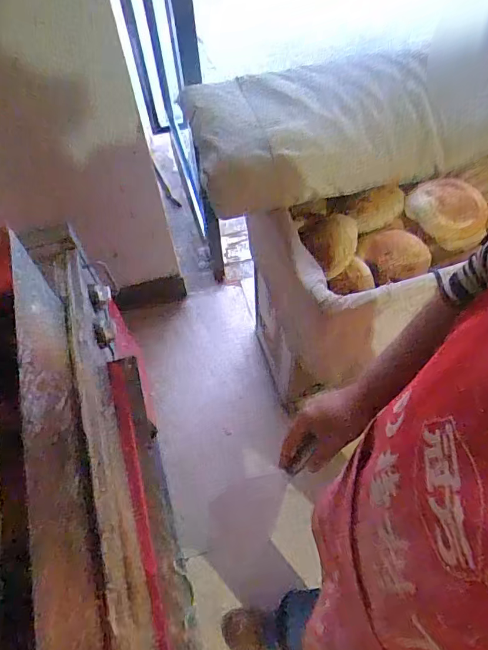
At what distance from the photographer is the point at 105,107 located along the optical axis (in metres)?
1.030

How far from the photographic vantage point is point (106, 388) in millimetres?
810

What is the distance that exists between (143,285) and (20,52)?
79.4 cm

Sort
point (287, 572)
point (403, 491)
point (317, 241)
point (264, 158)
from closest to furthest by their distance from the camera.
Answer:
point (403, 491), point (264, 158), point (317, 241), point (287, 572)

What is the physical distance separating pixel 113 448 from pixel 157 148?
5.825 ft

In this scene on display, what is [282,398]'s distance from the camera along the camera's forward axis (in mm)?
1298

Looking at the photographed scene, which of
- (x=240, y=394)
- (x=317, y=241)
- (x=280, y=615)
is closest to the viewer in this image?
(x=317, y=241)

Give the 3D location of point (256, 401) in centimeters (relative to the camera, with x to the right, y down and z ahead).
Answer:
(3.7, 23.3, 141.5)

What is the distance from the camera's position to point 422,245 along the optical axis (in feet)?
2.743

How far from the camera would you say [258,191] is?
0.813 m

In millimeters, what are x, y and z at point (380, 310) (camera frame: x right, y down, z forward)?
(220, -24, 743)

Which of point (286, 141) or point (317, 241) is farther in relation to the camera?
point (317, 241)

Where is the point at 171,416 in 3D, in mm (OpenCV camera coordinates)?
(-212, 266, 1361)

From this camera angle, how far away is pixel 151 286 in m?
1.531

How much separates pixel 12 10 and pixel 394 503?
85.7cm

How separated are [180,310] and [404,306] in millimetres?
972

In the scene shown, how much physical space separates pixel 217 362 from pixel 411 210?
32.75 inches

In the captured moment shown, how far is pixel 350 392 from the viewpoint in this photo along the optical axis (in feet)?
1.858

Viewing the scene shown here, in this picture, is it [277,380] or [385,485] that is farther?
[277,380]

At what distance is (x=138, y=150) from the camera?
1.242 m

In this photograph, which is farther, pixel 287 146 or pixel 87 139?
pixel 87 139

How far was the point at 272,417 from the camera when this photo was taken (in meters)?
1.403

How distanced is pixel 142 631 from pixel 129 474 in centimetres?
24.6
